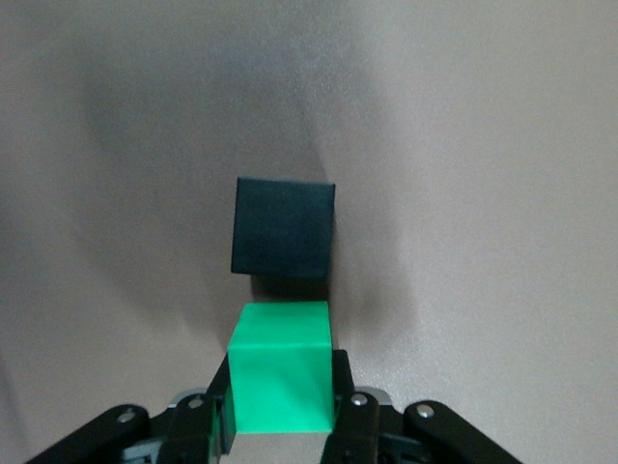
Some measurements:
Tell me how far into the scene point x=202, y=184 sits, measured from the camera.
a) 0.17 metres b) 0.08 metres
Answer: a) 0.17 metres
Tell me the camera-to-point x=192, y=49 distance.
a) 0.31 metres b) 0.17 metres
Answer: b) 0.17 metres
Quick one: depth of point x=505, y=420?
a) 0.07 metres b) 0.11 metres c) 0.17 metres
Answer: c) 0.17 metres
